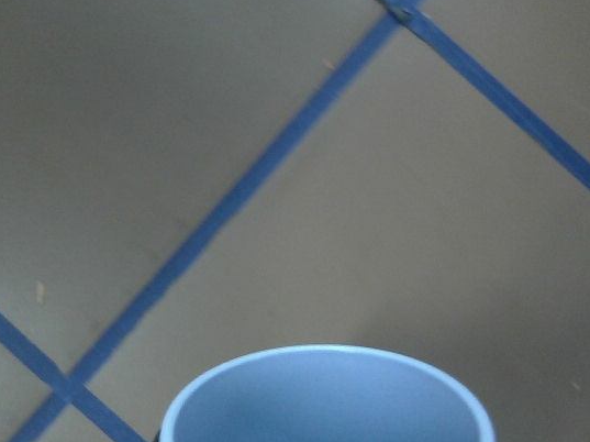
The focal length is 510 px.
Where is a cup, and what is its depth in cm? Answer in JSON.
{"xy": [313, 433], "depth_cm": 15.8}
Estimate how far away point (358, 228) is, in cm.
24.3
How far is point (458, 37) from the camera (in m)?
0.243
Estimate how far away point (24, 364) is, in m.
0.239
